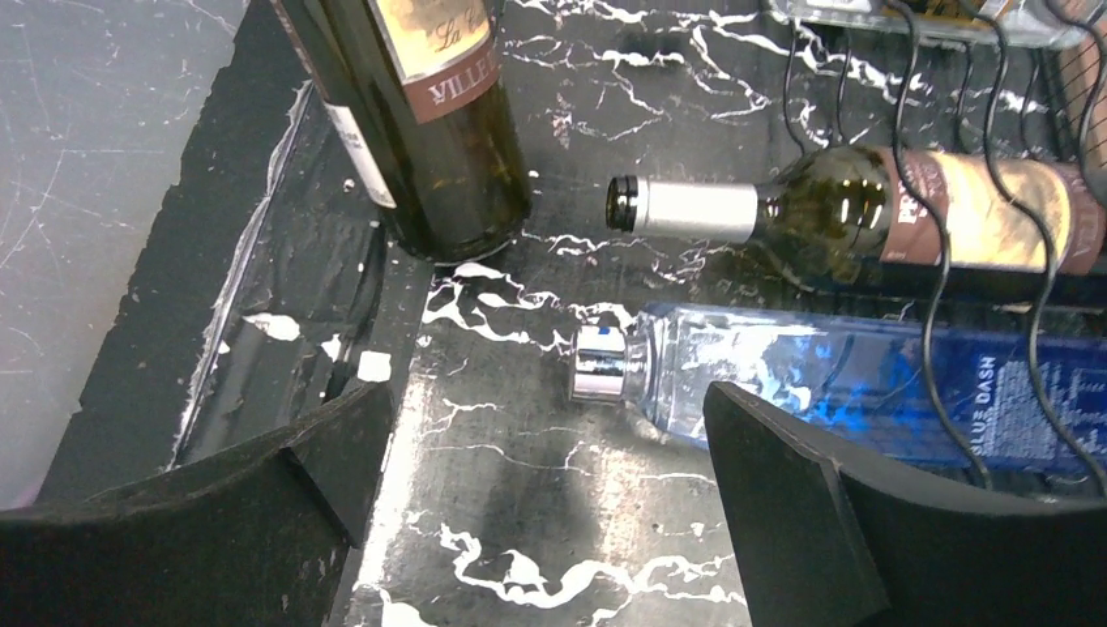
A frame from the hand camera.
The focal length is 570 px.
<question>How wide must the gripper open to fit around the cap at (597,340)? No need to be exact.</question>
<answer>~22 mm</answer>
<question>ok so the rack and the blue bottle, which one is further away from the camera in this shot</question>
<answer>the rack</answer>
<question>Before I go further, how long is the cap at (597,340)? No need to be exact.</question>
<answer>~32 mm</answer>
